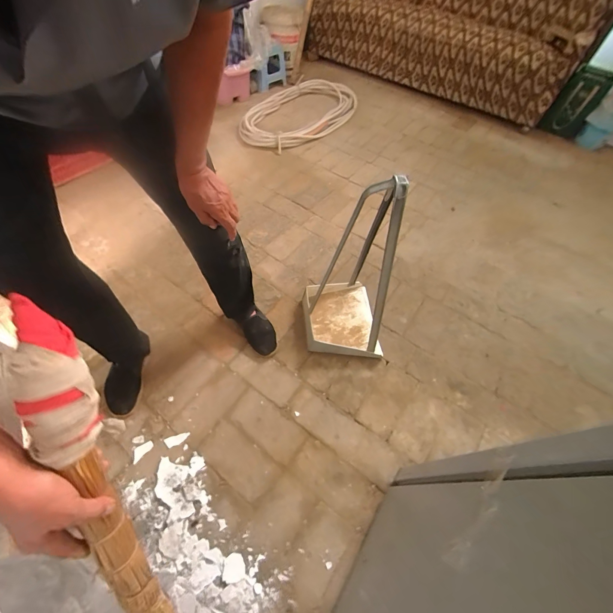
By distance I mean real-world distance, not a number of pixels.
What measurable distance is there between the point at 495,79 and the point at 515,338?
1.921 metres

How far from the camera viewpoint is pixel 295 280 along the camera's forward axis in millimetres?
1192

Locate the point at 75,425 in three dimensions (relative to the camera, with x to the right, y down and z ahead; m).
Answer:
(-0.252, 0.130, 0.308)

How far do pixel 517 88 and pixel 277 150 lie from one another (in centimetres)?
169.2

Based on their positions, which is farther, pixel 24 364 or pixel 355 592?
pixel 355 592

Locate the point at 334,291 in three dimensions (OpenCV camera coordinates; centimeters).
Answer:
(11.6, -6.1, 116.3)

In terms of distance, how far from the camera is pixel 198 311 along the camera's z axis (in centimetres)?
108.0

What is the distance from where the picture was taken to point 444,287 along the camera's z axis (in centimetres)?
126.9

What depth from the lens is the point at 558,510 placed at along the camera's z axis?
1.053ft

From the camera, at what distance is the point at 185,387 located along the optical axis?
0.913 m

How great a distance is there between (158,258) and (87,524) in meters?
1.055

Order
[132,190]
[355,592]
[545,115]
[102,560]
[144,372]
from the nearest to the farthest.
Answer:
1. [102,560]
2. [355,592]
3. [144,372]
4. [132,190]
5. [545,115]

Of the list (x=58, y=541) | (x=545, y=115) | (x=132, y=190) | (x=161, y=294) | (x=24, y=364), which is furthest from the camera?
(x=545, y=115)

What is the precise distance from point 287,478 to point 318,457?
106mm

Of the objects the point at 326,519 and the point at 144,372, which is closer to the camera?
the point at 326,519

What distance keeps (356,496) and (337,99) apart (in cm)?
251.4

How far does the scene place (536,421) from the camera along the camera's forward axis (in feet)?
3.015

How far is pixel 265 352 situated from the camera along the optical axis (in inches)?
37.86

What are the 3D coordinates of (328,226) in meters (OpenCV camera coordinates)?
(0.106, -0.387, 1.373)

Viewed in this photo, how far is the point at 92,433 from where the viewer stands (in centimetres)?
33.4

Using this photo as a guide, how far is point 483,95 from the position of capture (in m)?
2.002

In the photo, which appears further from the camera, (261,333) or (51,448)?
(261,333)

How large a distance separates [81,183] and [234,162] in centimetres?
74.2
